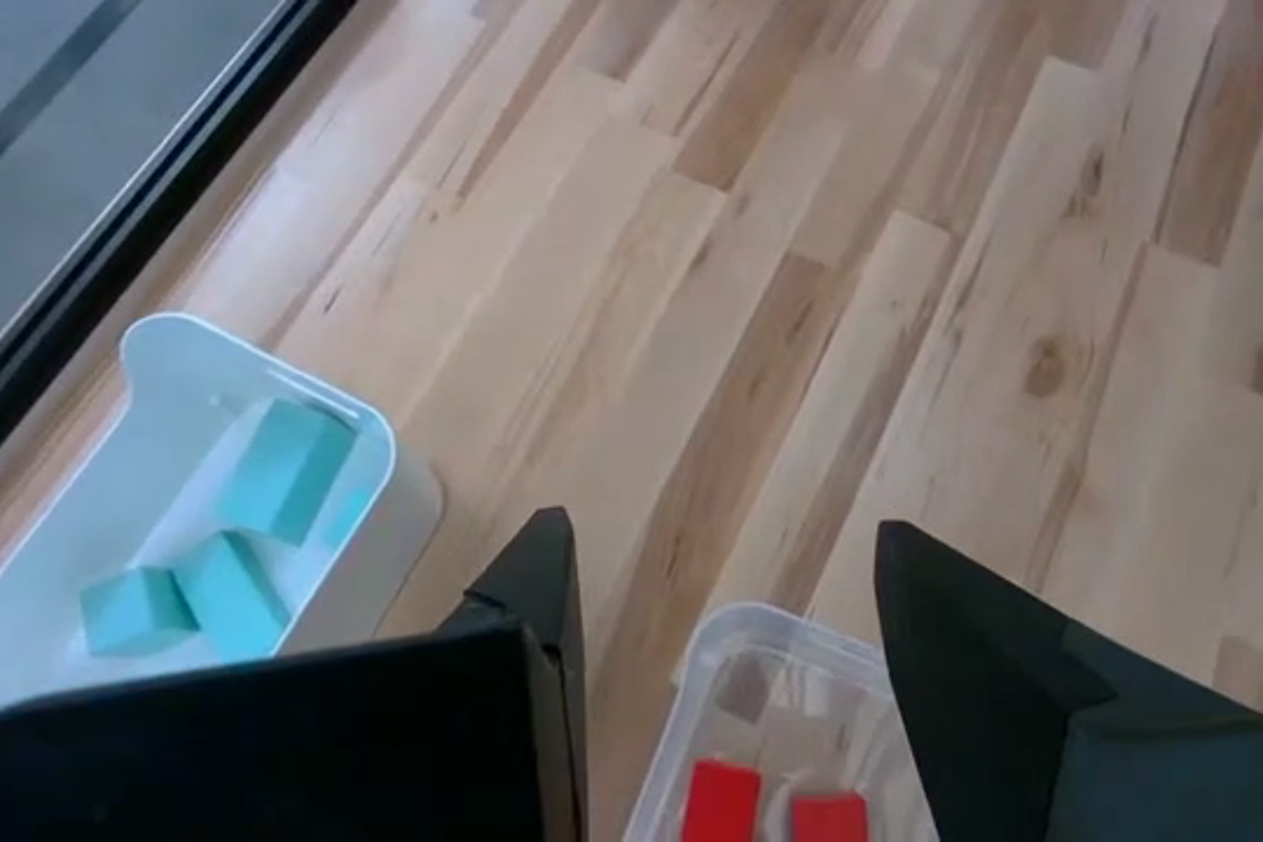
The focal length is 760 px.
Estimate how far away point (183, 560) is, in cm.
35.7
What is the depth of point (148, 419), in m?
0.34
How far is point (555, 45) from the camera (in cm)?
45.7
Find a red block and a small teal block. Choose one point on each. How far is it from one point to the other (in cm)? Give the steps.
Red block: pixel (721, 784), depth: about 32.3 cm
Small teal block: pixel (134, 611), depth: about 32.3 cm
Gap in the image plane: about 26.4 cm
Depth gap = 32.3 - 32.3 = 0.0 cm
Distance = sqrt(gap in the image plane^2 + depth gap^2) = sqrt(26.4^2 + 0.0^2) = 26.4 cm
